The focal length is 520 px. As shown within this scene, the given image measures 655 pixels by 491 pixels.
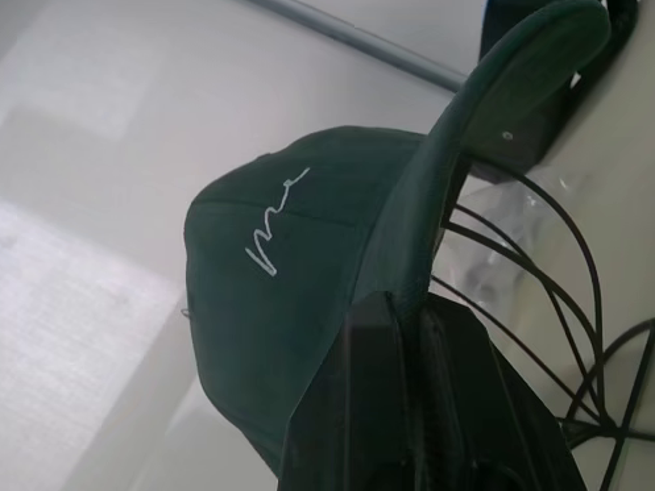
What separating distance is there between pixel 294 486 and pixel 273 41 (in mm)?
814

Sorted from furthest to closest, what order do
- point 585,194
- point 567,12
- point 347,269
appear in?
point 585,194, point 347,269, point 567,12

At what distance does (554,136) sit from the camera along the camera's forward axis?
1.993 feet

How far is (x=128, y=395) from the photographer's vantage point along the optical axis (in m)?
0.660

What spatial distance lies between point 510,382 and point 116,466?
689mm

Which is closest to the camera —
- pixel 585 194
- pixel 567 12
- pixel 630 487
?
pixel 567 12

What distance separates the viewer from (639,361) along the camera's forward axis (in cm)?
25.7

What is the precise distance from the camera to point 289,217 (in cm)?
17.4

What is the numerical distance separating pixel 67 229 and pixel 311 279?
638 millimetres

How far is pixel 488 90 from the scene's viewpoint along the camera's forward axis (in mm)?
95

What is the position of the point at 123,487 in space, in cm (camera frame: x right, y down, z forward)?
(-25.0, 29.8, 63.6)

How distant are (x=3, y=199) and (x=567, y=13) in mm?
773

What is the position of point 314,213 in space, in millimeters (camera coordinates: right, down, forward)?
(-4, -10, 168)

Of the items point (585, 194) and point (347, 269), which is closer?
point (347, 269)

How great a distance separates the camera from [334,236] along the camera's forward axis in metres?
0.160

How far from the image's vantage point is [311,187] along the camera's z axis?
0.569 ft

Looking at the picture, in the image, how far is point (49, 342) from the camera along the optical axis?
2.196 feet

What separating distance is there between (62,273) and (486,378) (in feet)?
2.371

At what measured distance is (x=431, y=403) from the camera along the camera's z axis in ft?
0.225

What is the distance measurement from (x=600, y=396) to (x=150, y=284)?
1.867 feet

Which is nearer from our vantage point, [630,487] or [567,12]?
[567,12]

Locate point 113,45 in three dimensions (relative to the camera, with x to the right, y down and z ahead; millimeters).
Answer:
(-311, -293, 779)

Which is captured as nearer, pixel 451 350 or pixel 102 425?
pixel 451 350
